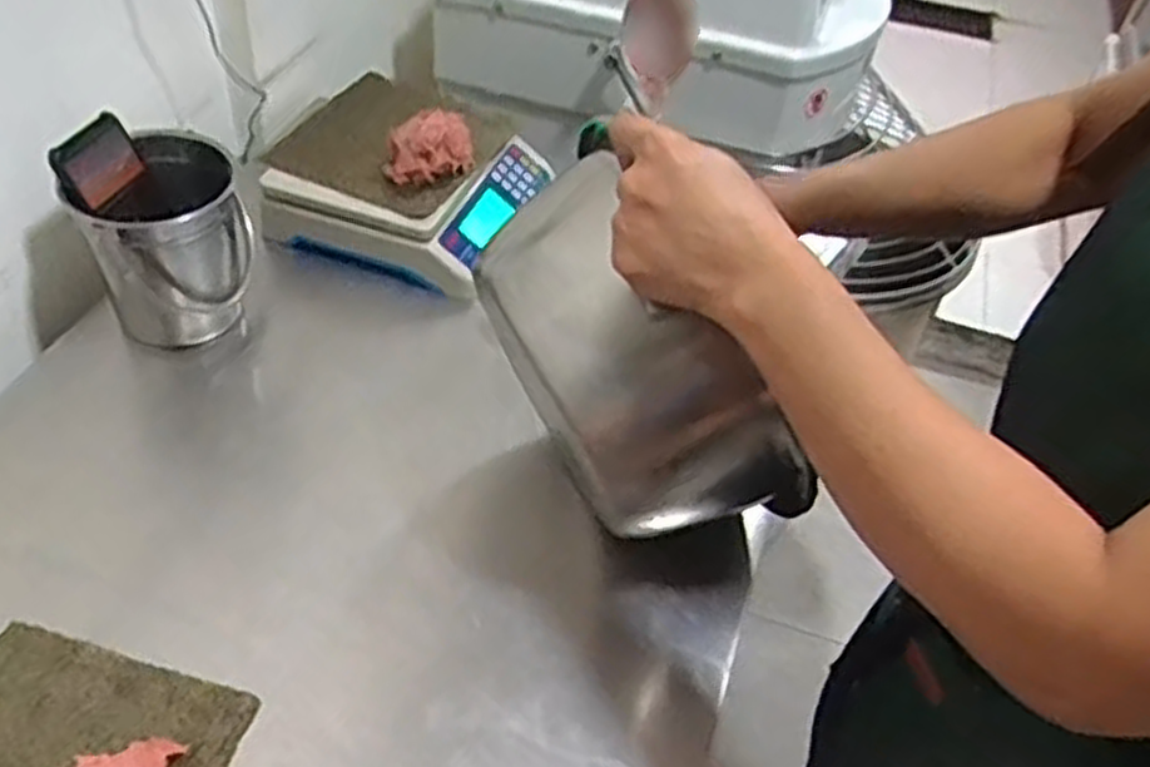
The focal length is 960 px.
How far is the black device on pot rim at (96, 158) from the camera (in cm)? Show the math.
Edge pixels: (61, 193), (133, 141)
True size ≈ 7.1 cm
Apparent size = √((133 - 61)² + (193 - 141)²) = 89 px
Depth = focal length × true size / apparent size = 960 × 7.1 / 89 = 76.6 cm
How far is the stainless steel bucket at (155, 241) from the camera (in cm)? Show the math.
Edge pixels: (127, 139), (222, 339)
True size ≈ 18.9 cm
Apparent size = √((222 - 127)² + (339 - 139)²) = 221 px
Depth = focal length × true size / apparent size = 960 × 18.9 / 221 = 82.1 cm
